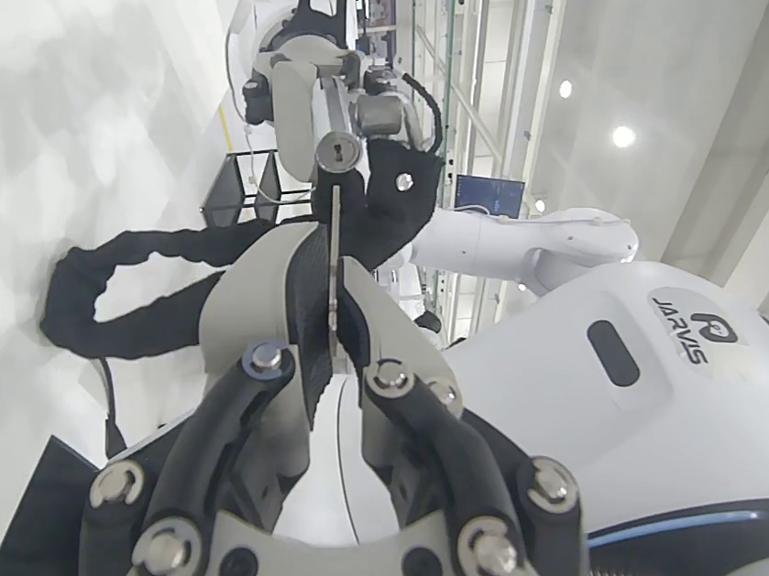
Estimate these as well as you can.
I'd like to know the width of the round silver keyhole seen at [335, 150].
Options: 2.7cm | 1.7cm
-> 1.7cm
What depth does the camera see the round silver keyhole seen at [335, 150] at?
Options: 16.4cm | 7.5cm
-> 16.4cm
